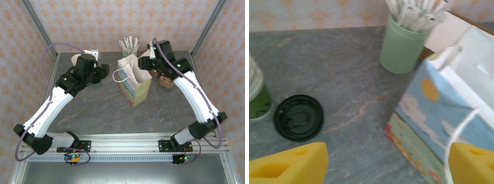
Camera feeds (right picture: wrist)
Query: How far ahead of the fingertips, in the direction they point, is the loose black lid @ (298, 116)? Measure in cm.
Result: 23.9
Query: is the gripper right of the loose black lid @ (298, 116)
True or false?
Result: true
